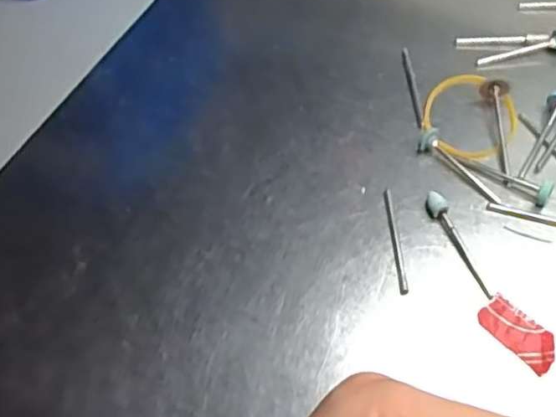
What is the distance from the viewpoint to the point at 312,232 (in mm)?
245

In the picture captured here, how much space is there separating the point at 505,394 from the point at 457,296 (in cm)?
3.8

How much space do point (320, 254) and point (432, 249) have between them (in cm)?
4.1

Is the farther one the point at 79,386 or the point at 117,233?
the point at 117,233

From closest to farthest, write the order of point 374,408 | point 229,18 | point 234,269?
point 374,408 → point 234,269 → point 229,18

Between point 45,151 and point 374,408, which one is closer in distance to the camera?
point 374,408

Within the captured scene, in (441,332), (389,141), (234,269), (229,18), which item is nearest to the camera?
(441,332)

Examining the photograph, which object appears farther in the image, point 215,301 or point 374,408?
point 215,301

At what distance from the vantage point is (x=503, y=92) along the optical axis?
26.4 cm

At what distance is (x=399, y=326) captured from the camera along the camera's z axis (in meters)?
0.22

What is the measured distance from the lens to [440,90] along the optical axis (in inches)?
10.84

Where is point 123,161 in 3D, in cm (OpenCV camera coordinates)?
(-5.8, -1.8, 27.4)

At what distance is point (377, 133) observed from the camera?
0.27 m

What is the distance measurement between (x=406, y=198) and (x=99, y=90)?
141 mm

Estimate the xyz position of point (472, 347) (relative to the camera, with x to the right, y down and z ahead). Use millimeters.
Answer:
(66, 47, 212)

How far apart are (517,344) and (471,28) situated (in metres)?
0.15

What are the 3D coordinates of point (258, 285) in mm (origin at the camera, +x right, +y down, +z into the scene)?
(-6, 27, 235)

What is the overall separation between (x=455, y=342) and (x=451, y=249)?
37mm

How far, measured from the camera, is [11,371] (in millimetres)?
233

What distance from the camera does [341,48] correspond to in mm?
297

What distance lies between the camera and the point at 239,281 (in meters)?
0.24

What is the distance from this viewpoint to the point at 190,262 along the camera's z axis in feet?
0.80

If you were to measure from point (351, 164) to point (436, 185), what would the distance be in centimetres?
3.5
